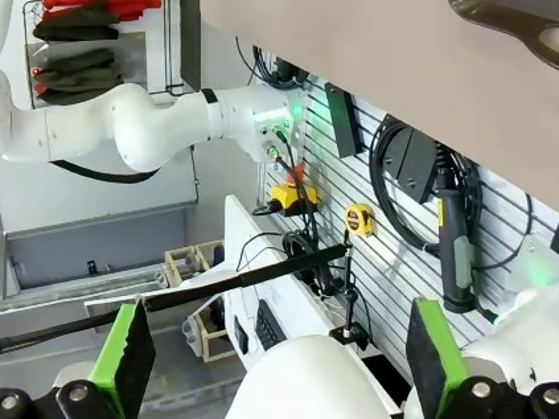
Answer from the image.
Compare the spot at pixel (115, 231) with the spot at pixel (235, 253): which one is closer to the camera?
The spot at pixel (235, 253).
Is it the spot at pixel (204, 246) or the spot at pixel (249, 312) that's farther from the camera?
The spot at pixel (204, 246).
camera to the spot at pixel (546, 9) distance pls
~1.0 ft.
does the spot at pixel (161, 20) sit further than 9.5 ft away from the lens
Yes.
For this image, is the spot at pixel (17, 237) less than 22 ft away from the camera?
Yes.
